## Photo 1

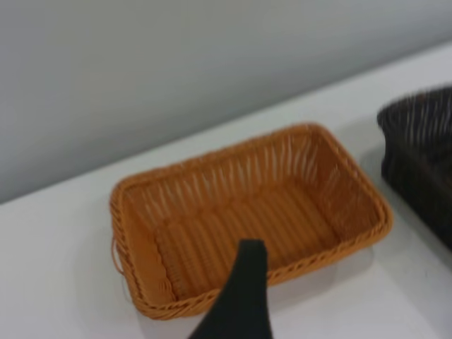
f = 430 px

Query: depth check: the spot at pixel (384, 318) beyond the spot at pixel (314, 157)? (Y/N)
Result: N
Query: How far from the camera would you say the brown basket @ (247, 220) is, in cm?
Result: 56.6
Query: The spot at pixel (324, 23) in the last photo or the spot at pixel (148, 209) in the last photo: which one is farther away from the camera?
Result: spot at pixel (324, 23) in the last photo
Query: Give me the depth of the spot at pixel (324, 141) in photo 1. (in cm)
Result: 56.0
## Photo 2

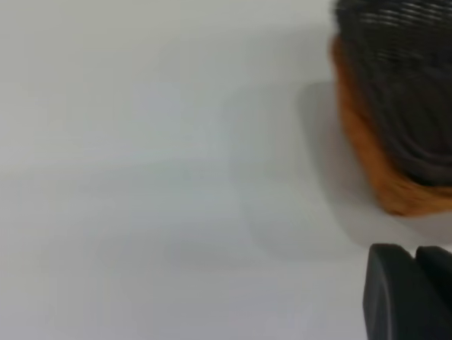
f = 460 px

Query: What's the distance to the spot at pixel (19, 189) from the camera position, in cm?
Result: 42.1
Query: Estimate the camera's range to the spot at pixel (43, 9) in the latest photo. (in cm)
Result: 54.9
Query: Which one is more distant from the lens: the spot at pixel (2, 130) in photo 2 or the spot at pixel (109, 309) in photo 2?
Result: spot at pixel (2, 130) in photo 2
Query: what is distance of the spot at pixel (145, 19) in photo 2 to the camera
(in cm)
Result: 55.1
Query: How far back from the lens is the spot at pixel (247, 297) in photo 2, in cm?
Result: 38.1
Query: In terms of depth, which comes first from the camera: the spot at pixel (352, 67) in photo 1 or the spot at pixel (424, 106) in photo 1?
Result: spot at pixel (424, 106) in photo 1
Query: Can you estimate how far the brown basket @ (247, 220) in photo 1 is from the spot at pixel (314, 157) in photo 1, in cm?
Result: 12.3
